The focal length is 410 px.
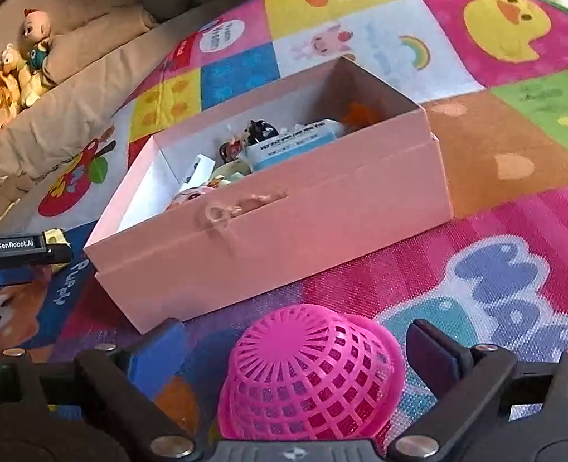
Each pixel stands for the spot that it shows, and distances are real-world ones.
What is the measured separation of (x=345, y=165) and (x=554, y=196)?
0.411 feet

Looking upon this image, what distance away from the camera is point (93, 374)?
0.258ft

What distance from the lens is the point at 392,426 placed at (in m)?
0.139

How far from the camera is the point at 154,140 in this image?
37.4 centimetres

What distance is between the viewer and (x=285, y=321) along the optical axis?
0.537ft

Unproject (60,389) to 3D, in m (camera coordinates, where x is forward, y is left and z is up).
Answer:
(0.082, 0.053, -0.037)

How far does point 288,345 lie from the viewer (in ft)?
0.501

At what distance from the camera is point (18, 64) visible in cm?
138.1

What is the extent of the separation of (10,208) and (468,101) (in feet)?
4.802

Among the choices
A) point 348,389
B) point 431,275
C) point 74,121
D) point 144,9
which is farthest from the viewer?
point 74,121

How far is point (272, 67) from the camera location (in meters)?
0.468

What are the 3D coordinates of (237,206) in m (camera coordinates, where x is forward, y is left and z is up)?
(0.203, 0.023, 0.012)

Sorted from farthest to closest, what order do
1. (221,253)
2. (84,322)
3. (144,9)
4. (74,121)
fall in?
(74,121) → (144,9) → (84,322) → (221,253)

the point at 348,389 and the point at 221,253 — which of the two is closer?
the point at 348,389

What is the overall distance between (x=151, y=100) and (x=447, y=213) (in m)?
0.425

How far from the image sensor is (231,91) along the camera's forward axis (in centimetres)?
46.9

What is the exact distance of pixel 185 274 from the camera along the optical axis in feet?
0.726

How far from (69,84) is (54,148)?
256 mm

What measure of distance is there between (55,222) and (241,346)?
401mm

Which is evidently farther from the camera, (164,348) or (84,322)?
(84,322)

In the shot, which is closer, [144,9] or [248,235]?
[248,235]

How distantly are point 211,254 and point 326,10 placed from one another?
1.372 ft

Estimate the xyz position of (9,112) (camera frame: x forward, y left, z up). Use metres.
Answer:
(1.414, 1.153, 0.491)
